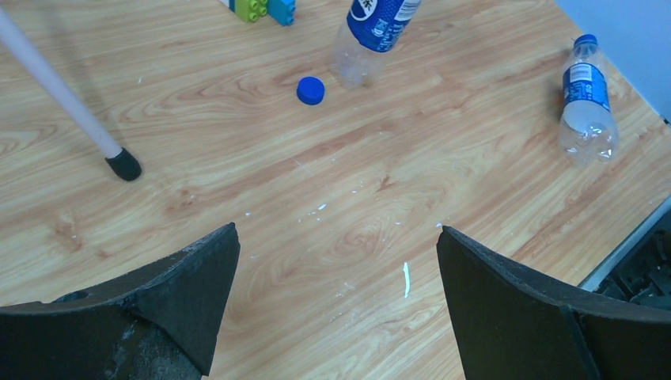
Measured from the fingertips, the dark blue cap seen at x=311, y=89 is 0.257 metres away.
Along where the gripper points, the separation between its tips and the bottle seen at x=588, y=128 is 0.238 metres.
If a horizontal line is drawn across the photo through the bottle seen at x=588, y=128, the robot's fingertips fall below it.
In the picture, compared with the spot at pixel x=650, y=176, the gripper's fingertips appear lower.
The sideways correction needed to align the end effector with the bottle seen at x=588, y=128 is 0.298 metres to the right.
